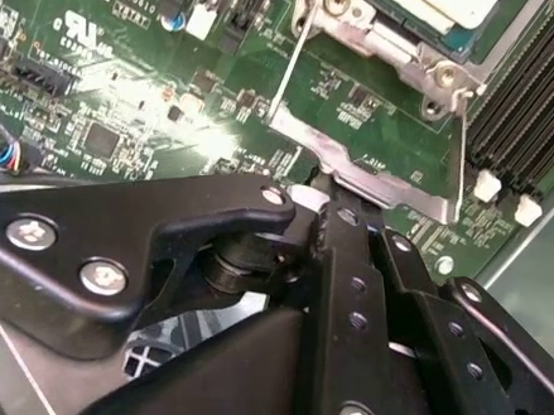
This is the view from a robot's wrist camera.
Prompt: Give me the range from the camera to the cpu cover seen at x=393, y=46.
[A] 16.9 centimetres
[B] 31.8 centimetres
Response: A

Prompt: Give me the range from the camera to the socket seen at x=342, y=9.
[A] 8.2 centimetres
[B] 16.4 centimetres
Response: B

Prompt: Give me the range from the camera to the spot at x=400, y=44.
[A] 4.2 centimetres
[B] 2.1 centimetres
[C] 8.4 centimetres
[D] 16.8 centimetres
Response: D

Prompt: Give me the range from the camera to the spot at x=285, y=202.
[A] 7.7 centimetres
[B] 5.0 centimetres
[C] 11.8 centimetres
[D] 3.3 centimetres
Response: C

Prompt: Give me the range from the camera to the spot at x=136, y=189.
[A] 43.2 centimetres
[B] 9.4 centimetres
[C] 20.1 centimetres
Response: B

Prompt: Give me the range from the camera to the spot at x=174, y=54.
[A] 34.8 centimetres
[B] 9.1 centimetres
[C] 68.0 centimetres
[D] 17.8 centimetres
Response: D

